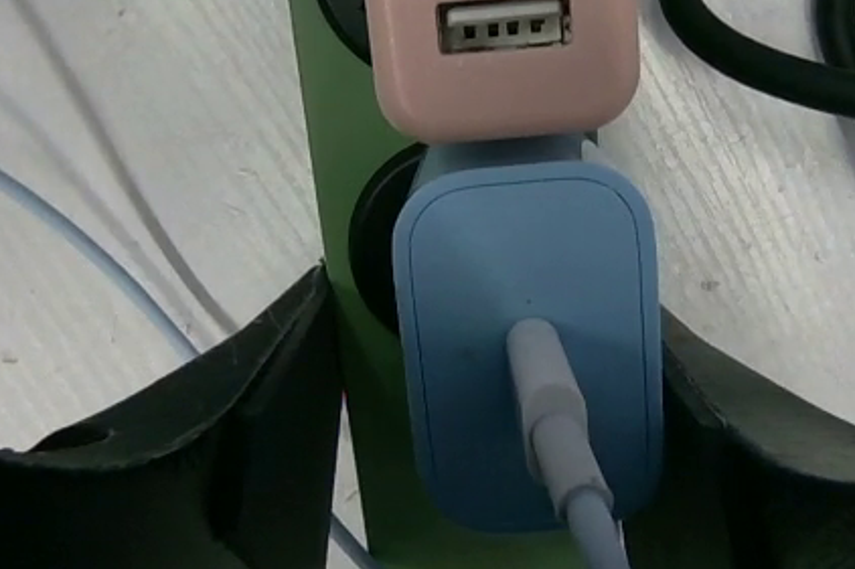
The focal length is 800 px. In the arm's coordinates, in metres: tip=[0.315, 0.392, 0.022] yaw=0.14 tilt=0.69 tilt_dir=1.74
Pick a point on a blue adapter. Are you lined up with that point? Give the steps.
Blue adapter: pixel (517, 229)
Where the gripper would land, going straight down: (478, 292)
Offset right in the picture: about 0.006 m
Offset up in the picture: about 0.026 m
Picture right, in the arm's axes = (cos(yaw), sin(yaw)) = (cos(0.14), sin(0.14)) = (0.990, 0.140)
Picture up, in the arm's axes = (-sin(yaw), cos(yaw)) = (-0.140, 0.990)
Move = offset right * picture right + offset up * picture up = 0.006 * (0.990, 0.140) + 0.026 * (-0.140, 0.990) = (0.002, 0.027) m
Goal = tip + move = (0.315, 0.392) + (0.002, 0.027) = (0.317, 0.419) m
Distance to move = sqrt(0.002^2 + 0.027^2) = 0.027 m
Lined up (within 0.02 m)? 0.027 >= 0.02, so no
